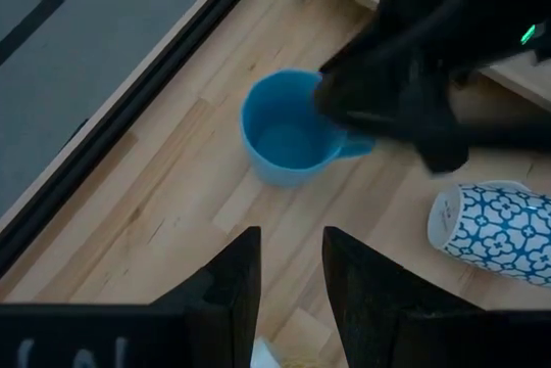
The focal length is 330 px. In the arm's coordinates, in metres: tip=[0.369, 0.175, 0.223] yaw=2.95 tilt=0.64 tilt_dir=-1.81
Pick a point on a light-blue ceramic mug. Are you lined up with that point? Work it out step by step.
Light-blue ceramic mug: pixel (517, 231)
Where the gripper would land if lowered vertically: (270, 273)
Offset right in the picture: about 0.202 m
Offset up in the picture: about 0.031 m
Picture right, in the arm's axes = (cos(yaw), sin(yaw)) = (cos(2.95), sin(2.95)) = (-0.982, 0.190)
Picture up, in the arm's axes = (-sin(yaw), cos(yaw)) = (-0.190, -0.982)
Move = offset right * picture right + offset up * picture up = 0.202 * (-0.982, 0.190) + 0.031 * (-0.190, -0.982) = (-0.204, 0.008) m
Target = tip + move = (0.369, 0.175) + (-0.204, 0.008) = (0.165, 0.183) m
Distance to move = sqrt((-0.204)^2 + 0.008^2) = 0.204 m
Lined up (within 0.02 m)? 0.204 >= 0.02, so no
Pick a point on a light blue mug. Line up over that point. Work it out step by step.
Light blue mug: pixel (293, 139)
Where the gripper would land if lowered vertically: (270, 273)
Offset right in the picture: about 0.023 m
Offset up in the picture: about 0.138 m
Picture right, in the arm's axes = (cos(yaw), sin(yaw)) = (cos(2.95), sin(2.95)) = (-0.982, 0.190)
Picture up, in the arm's axes = (-sin(yaw), cos(yaw)) = (-0.190, -0.982)
Move = offset right * picture right + offset up * picture up = 0.023 * (-0.982, 0.190) + 0.138 * (-0.190, -0.982) = (-0.049, -0.131) m
Target = tip + move = (0.369, 0.175) + (-0.049, -0.131) = (0.320, 0.044) m
Distance to move = sqrt((-0.049)^2 + (-0.131)^2) = 0.140 m
Lined up to begin with (within 0.02 m)? 0.140 >= 0.02, so no
